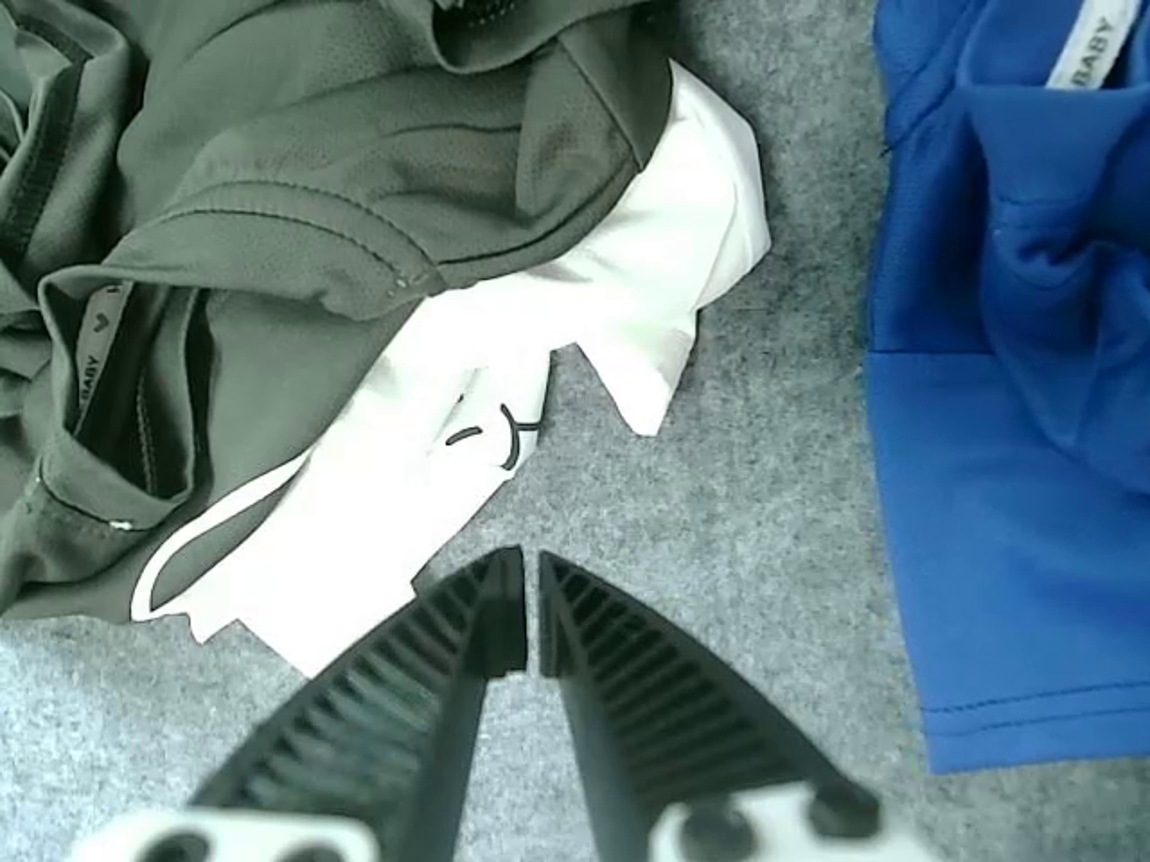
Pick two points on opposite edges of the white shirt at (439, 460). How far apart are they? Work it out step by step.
Physical size ≈ 18.1 cm
Edges: (255, 634), (758, 161)
Size in pixels = √((758 − 255)² + (634 − 161)²) = 690 px
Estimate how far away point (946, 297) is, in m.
0.18
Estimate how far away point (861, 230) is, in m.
0.20
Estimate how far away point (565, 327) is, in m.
0.18
